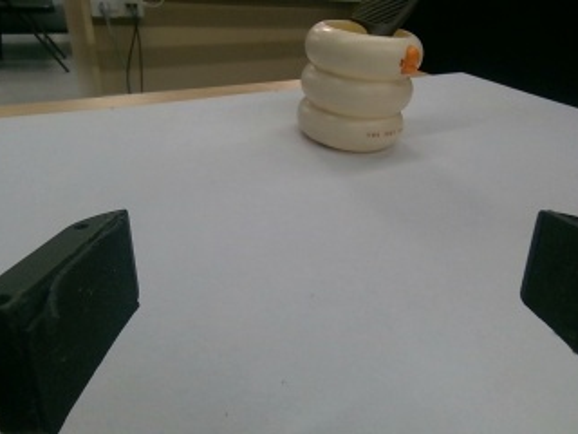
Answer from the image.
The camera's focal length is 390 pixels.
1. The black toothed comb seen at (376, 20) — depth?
34.5 cm from the camera.
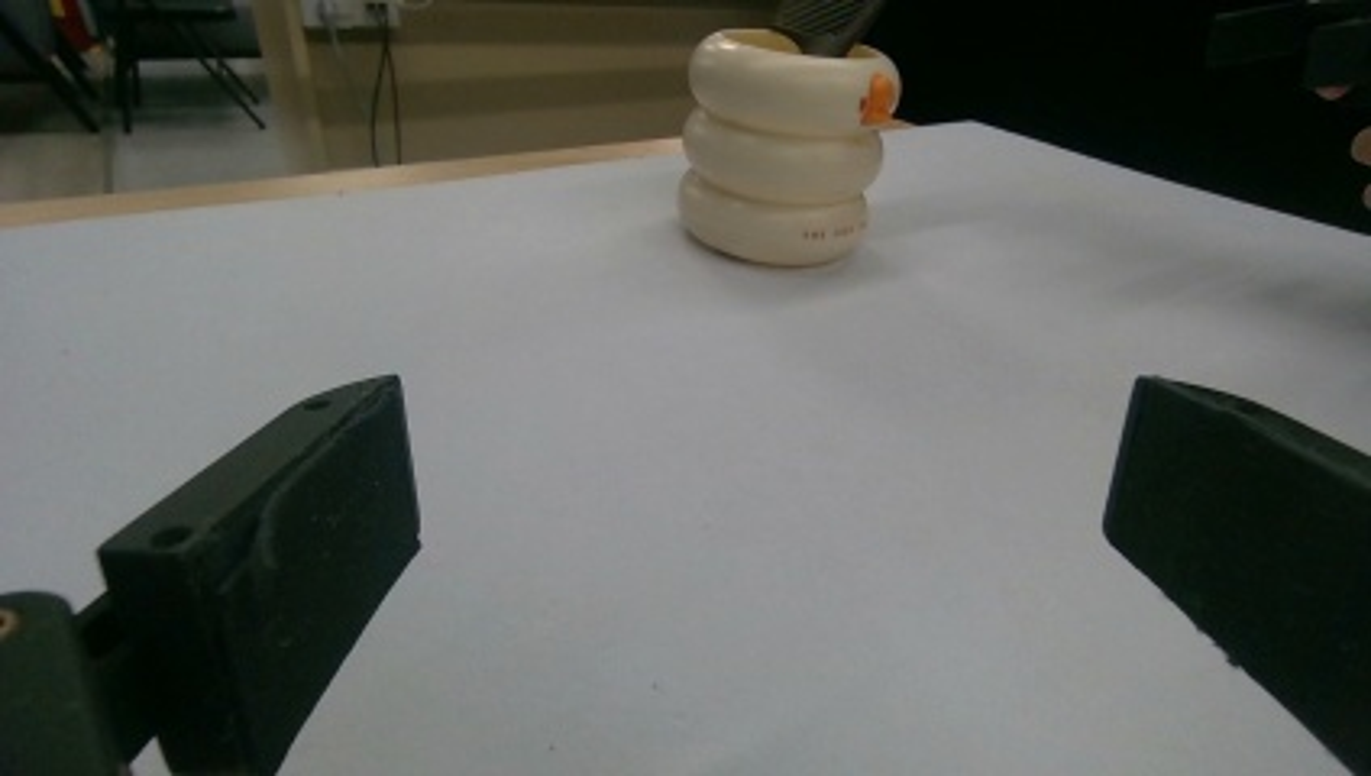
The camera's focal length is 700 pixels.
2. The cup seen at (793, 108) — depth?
31.0 cm from the camera.
